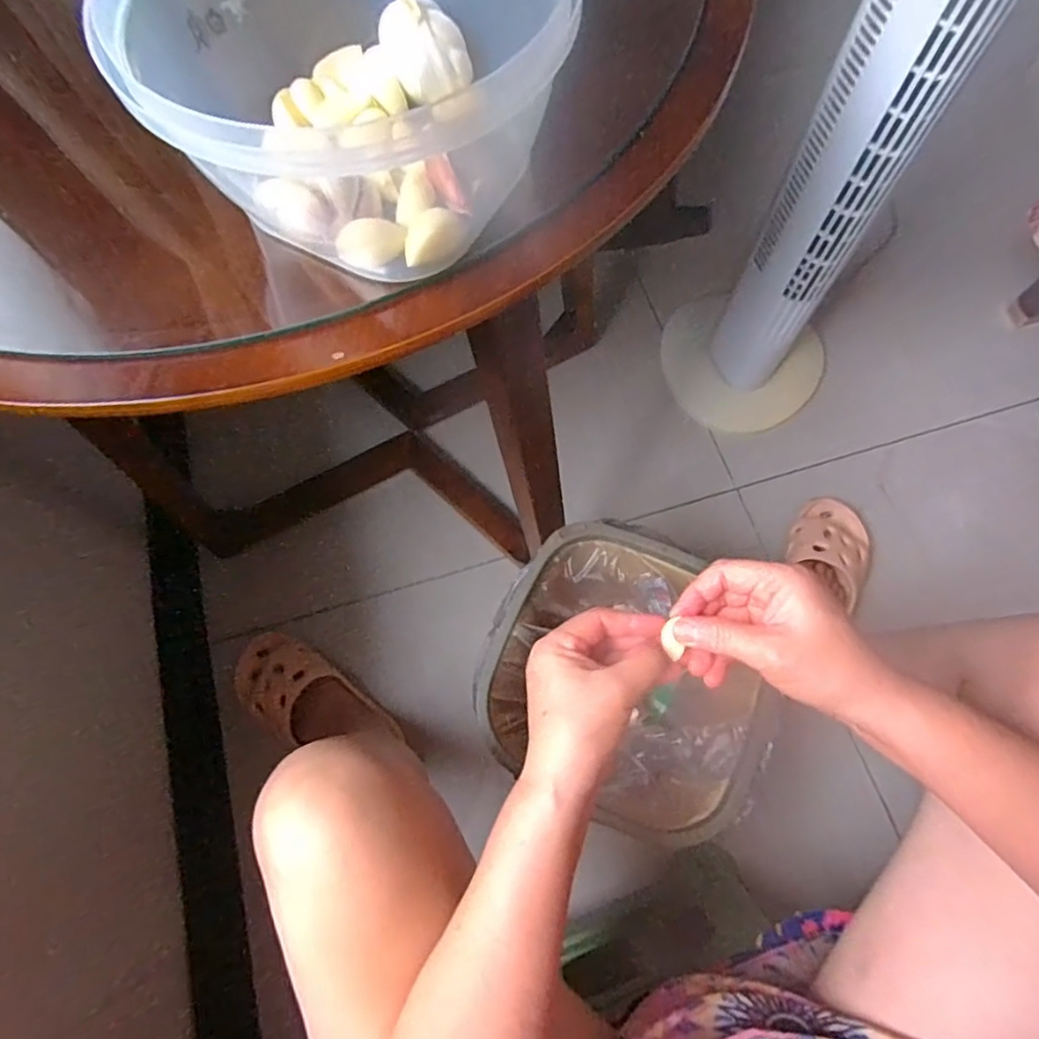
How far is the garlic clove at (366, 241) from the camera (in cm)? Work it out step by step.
Opposite edges: (335, 242), (405, 242)
Actual size ≈ 2.8 cm
Size in pixels = 405 - 335 = 70 px
Focal length ≈ 580 px
Distance = focal length · actual size / size in pixels = 580 · 2.8 / 70 = 23.2 cm
